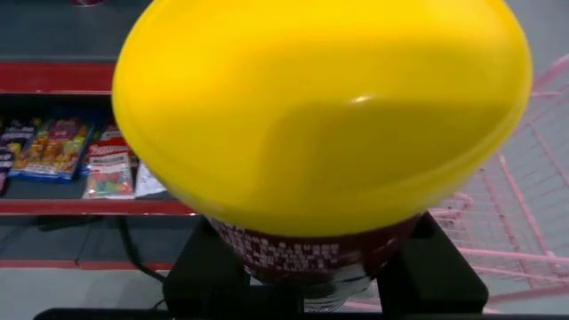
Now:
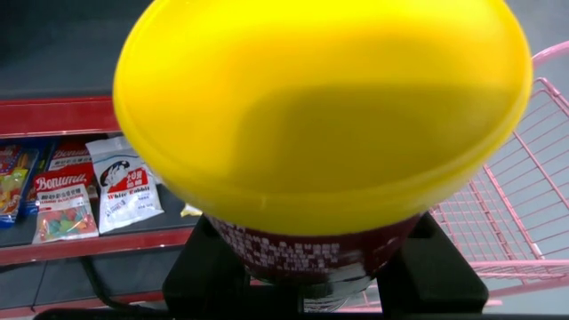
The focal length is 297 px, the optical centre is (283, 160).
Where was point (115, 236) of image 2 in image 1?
[148, 201]
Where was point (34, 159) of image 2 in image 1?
[90, 130]
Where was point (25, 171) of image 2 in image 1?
[83, 138]
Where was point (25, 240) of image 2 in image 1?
[77, 195]
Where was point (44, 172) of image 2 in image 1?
[97, 141]
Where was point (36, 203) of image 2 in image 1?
[88, 165]
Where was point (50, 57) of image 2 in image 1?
[110, 35]
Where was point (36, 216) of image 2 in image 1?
[87, 176]
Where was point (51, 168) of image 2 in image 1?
[102, 138]
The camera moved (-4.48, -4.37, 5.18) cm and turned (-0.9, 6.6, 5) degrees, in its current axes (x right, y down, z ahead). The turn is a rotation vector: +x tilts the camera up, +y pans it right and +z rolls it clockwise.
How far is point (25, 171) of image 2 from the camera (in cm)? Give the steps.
Match in image 1: (83, 138)
Lens distortion: small
With the camera's turn undone = (83, 138) rotated by (0.9, -6.6, -5) degrees = (27, 152)
Parallax in y = 152 - 171 = -19 px
Pixels from centre = 152 - 160 = -8 px
Depth = (focal length × move down - pixels from centre × move ahead) / parallax = (297 × (-4.37) - (-8) × 5.18) / (-19) = (-1297.89 - (-41.44)) / (-19) = -1256.45 / (-19) = 66.1 cm
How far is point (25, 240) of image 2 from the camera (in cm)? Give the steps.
Match in image 1: (77, 195)
Lens distortion: small
With the camera's turn undone = (77, 195) rotated by (0.9, -6.6, -5) degrees = (26, 214)
Parallax in y = 214 - 240 = -26 px
Pixels from centre = 214 - 160 = 54 px
Depth = (focal length × move down - pixels from centre × move ahead) / parallax = (297 × (-4.37) - 54 × 5.18) / (-26) = (-1297.89 - 279.72) / (-26) = -1577.61 / (-26) = 60.7 cm
